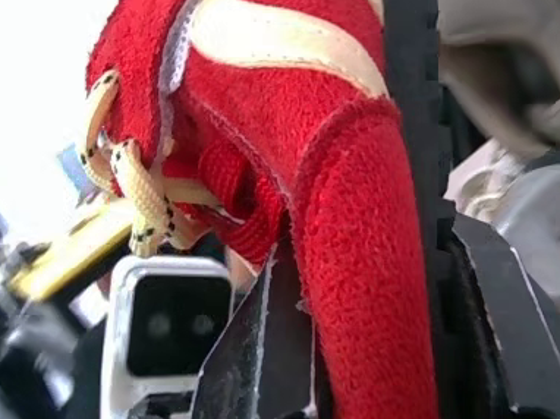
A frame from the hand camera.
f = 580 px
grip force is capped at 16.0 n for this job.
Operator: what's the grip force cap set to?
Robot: 16.0 n
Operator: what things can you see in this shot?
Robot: there's a suede-looking shoe with laces, a pale device with a dark screen, black gripper parts, a blurry yellow thing and some blurry pale stuff in the background.
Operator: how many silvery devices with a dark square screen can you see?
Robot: just one
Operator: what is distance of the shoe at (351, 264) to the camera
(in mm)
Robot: 59 millimeters.
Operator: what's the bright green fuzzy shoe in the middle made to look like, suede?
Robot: it does look like suede, but the shoe is red, not green.
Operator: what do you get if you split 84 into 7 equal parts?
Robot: each part is 12.
